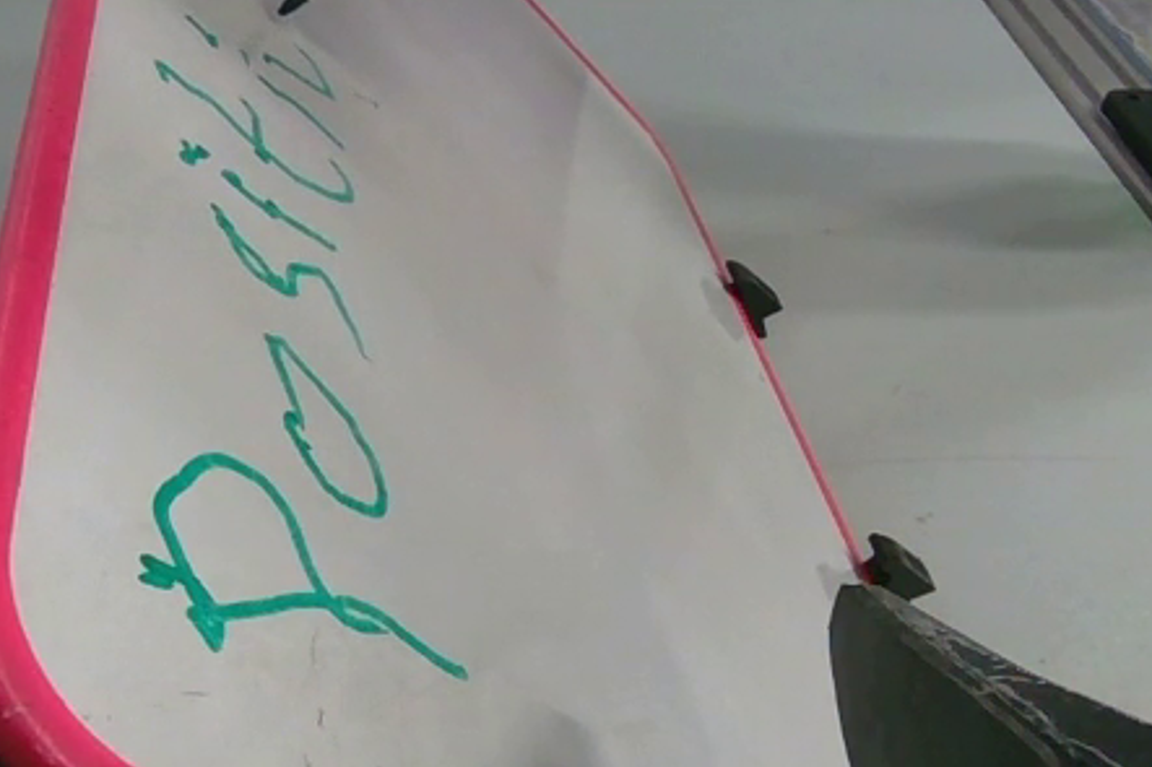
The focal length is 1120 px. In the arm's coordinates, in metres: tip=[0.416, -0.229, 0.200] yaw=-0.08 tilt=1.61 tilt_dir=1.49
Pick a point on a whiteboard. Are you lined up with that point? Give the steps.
Whiteboard: at (391, 542)
Going straight down, the gripper lands at: (505, 673)
Offset right in the image ≈ -0.016 m
Offset up in the image ≈ 0.013 m
Image right, in the arm's axes = (cos(yaw), sin(yaw)) = (cos(-0.08), sin(-0.08)) = (0.997, -0.080)
Image up, in the arm's axes = (-sin(yaw), cos(yaw)) = (0.080, 0.997)
Move = offset right × image right + offset up × image up = -0.016 × (0.997, -0.080) + 0.013 × (0.080, 0.997) = (-0.015, 0.014) m
Target = tip + move = (0.416, -0.229) + (-0.015, 0.014) = (0.401, -0.215) m
Distance to move = √((-0.015)² + 0.014²) = 0.021 m
Lined up (within 0.02 m)? 0.021 ≥ 0.02, so no
